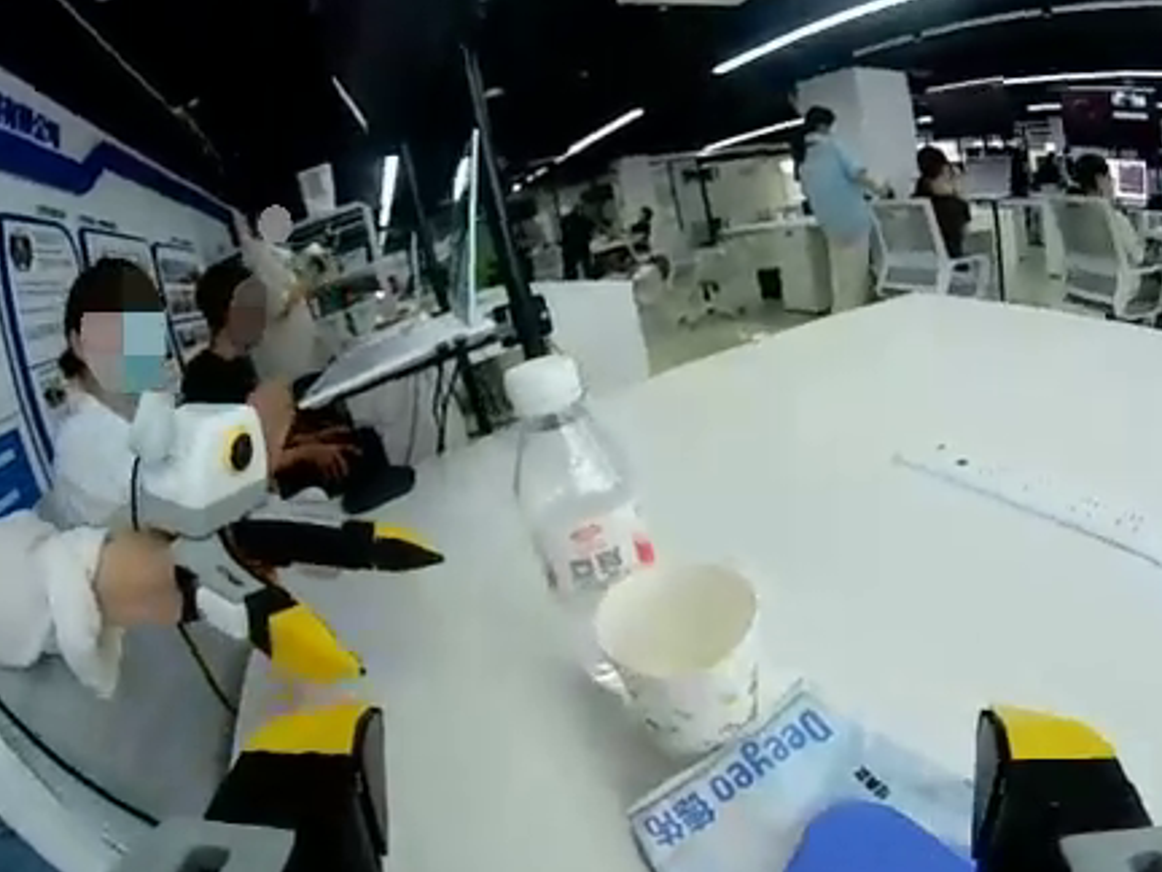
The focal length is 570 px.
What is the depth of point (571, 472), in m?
0.243
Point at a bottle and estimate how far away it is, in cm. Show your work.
Pixel: (574, 485)
Edges: (534, 539), (636, 503)
Apparent size = √((636 − 534)² + (539 − 503)²) = 108 px
Physical size ≈ 4.8 cm
Distance = focal length × physical size / apparent size = 570 × 4.8 / 108 = 25.3 cm
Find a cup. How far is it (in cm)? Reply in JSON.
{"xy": [676, 625], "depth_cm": 22.3}
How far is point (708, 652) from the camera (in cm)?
20.0
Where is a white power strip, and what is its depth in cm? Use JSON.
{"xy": [1034, 493], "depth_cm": 36.4}
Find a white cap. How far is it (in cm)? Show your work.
Pixel: (544, 386)
Edges: (510, 395), (580, 377)
Apparent size = √((580 − 510)² + (395 − 377)²) = 72 px
Physical size ≈ 3.1 cm
Distance = focal length × physical size / apparent size = 570 × 3.1 / 72 = 24.5 cm
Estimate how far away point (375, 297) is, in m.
4.158
